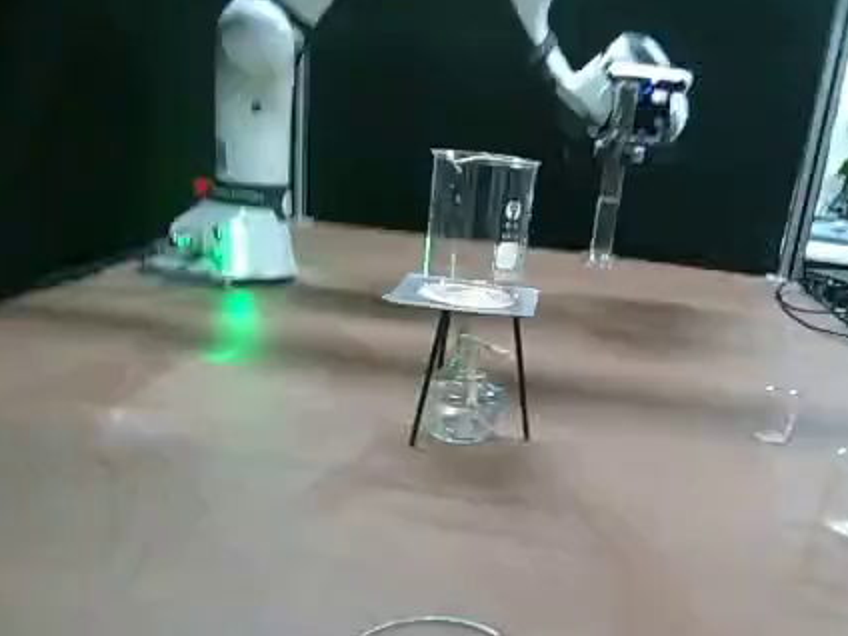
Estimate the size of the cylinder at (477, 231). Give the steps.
True size: about 10.2 cm
Opposite edges: (472, 280), (486, 155)
Size in pixels = sqrt((486 - 472)^2 + (280 - 155)^2) = 126 px
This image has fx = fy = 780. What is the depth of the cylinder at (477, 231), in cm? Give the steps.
Depth = focal length * true size / size in pixels = 780 * 10.2 / 126 = 63.1 cm
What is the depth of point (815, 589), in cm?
52.8
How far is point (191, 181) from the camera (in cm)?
135.4
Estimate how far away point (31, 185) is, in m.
1.00
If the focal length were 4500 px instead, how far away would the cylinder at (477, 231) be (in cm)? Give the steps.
Depth = focal length * true size / size in pixels = 4500 * 10.2 / 126 = 364.3 cm
